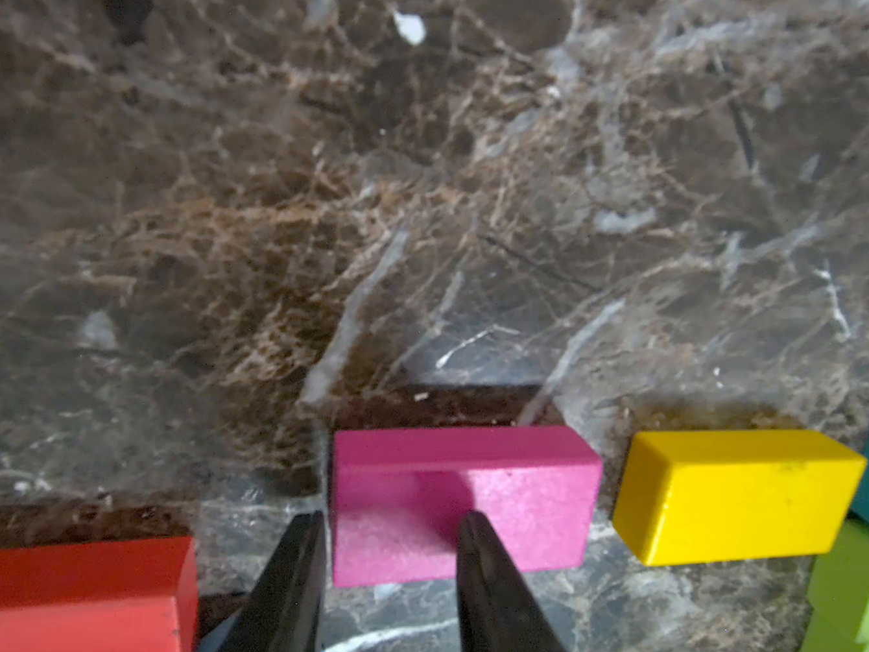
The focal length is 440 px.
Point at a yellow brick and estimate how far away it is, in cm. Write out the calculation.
Pixel: (720, 494)
Opposite edges: (617, 499), (853, 494)
Span in pixels = sqrt((853 - 617)**2 + (499 - 494)**2) = 236 px
Physical span ~ 6.2 cm
Distance = focal length * physical span / span in pixels = 440 * 6.2 / 236 = 11.6 cm
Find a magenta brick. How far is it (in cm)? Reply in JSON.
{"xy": [413, 477], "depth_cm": 8.9}
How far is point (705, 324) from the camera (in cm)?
11.1
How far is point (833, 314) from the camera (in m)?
0.117
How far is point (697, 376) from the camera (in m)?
0.115
